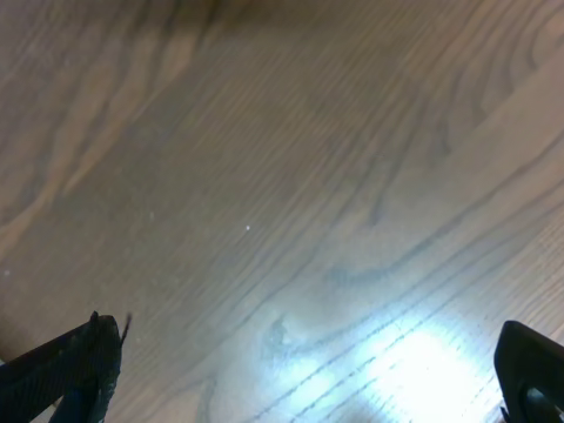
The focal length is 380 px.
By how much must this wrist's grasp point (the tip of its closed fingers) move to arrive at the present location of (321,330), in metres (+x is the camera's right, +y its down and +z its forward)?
(0.025, 0.060, 0.206)

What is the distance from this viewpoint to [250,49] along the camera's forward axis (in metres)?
0.271

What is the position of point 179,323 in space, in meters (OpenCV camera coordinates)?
(-0.080, 0.088, 0.304)

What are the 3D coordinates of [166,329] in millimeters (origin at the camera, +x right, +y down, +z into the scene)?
(-90, 93, 305)

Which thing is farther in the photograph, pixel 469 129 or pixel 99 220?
pixel 99 220

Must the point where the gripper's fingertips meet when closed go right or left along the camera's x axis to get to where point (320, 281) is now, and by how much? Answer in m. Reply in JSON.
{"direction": "right", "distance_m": 0.024}

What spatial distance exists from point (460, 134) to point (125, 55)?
0.249 m

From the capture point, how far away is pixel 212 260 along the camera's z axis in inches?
11.62

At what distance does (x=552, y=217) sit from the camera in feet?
0.921

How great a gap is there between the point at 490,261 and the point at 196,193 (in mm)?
232

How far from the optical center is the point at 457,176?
0.279m

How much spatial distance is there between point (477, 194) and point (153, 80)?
25.3cm

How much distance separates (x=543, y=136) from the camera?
10.71 inches

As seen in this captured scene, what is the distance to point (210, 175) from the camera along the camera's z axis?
0.286 meters

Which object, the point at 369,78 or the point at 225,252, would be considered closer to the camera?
the point at 369,78

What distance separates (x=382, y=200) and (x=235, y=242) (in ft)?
0.379

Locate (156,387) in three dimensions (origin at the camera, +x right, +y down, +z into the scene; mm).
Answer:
(-100, 141, 312)

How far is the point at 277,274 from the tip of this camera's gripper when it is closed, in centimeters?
20.1

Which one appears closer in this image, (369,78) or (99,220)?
(369,78)

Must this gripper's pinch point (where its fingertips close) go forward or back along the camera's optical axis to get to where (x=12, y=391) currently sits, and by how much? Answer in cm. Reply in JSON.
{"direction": "back", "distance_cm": 2.8}

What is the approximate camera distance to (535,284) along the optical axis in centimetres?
28.9

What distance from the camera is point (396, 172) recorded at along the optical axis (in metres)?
0.280

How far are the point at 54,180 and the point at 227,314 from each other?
0.162m

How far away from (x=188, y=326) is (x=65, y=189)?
138 millimetres

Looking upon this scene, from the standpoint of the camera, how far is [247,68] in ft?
0.897
